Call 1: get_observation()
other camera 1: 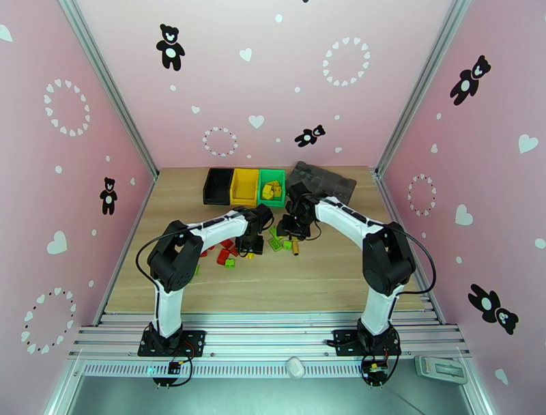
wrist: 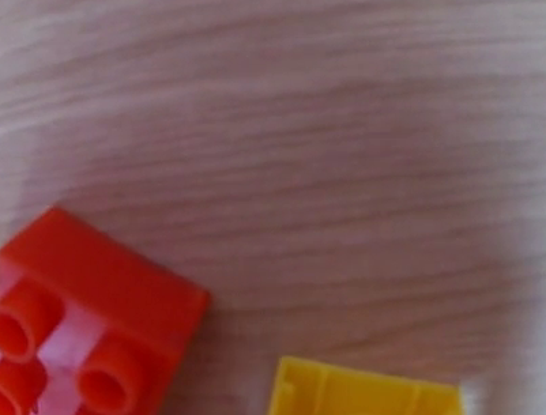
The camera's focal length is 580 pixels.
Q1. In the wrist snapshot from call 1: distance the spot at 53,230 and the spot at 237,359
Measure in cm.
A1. 3.8 cm

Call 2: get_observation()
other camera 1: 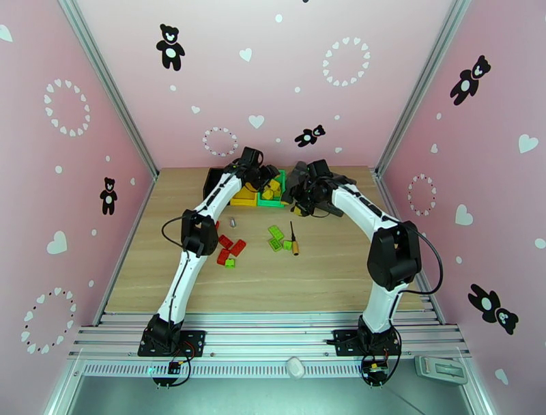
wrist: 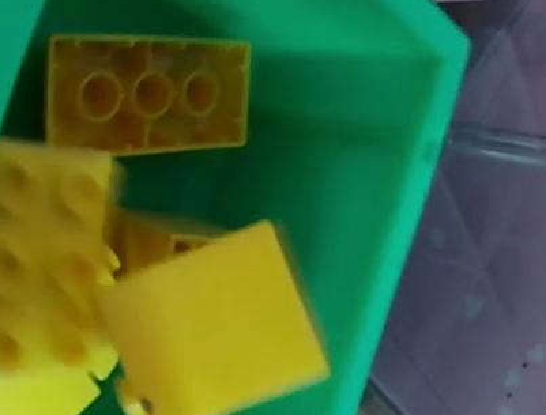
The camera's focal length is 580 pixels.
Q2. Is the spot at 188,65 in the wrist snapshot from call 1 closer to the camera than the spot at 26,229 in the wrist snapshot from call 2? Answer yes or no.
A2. yes

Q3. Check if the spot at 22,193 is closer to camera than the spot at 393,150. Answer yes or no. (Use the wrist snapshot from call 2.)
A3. yes

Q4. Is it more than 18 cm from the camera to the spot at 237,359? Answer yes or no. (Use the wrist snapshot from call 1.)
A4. no

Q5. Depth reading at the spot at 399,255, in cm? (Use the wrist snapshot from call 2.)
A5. 14.8 cm

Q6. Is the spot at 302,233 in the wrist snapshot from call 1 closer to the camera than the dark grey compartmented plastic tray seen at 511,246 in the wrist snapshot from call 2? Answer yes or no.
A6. yes

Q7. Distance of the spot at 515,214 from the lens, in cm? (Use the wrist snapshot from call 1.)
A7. 8.0 cm

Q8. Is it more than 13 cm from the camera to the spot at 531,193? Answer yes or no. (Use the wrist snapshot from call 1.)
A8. no

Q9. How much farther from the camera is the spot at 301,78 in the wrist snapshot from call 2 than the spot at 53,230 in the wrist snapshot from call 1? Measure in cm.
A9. 9.1 cm

